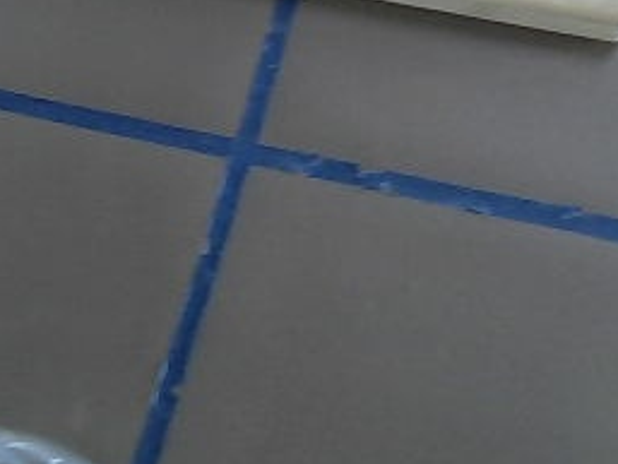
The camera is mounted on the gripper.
(1) quick q: point (42, 15) farther from cam than point (513, 405)? True or false?
Solution: True.
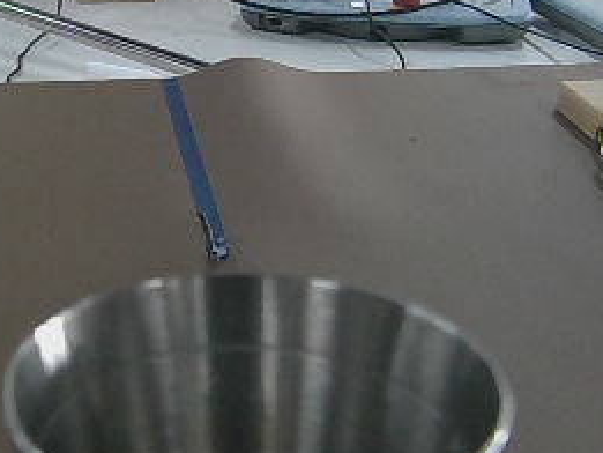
(2) quick q: point (181, 246) farther from cam than point (132, 75)? True or false?
Solution: False.
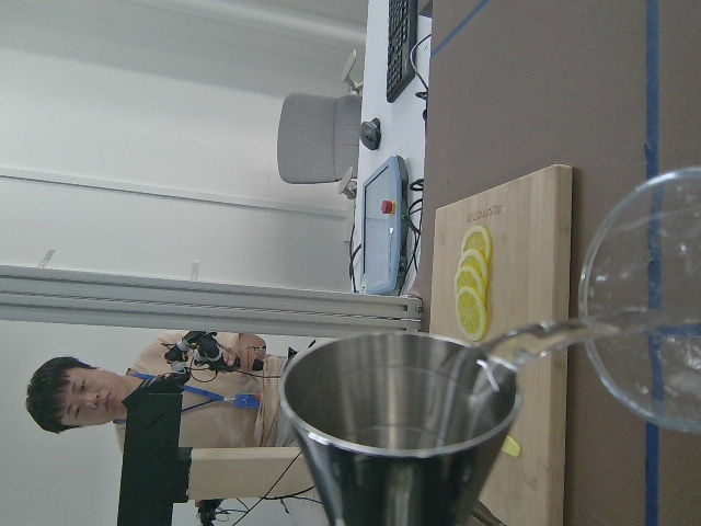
(3) quick q: point (531, 460) farther from cam than point (141, 178)? True or false?
Solution: False.
